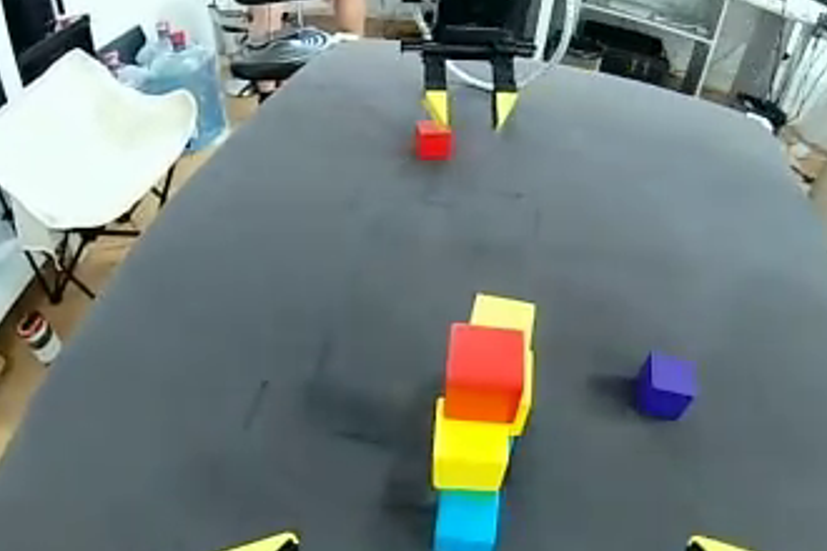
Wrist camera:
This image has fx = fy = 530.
**Held up as a printed transparency and seen from its printed side, which side of the end blue cube seen at (469,514) would the purple cube seen at (662,391) be on, left or right? Format: JSON**
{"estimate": "right"}

**To crop away whatever lies beyond the purple cube seen at (662,391), on the side opposite the yellow cube seen at (469,447), which edge of the image would you trim, right or left? Format: JSON**
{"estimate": "right"}

**Taking image rows numbered from the top, is the row of the purple cube seen at (662,391) minus the row of the end blue cube seen at (469,514) positive or negative? Format: JSON**
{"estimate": "negative"}

**Which of the purple cube seen at (662,391) or the end blue cube seen at (469,514) has the larger y coordinate if y increases upward in the image? Format: JSON**
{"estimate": "the purple cube"}

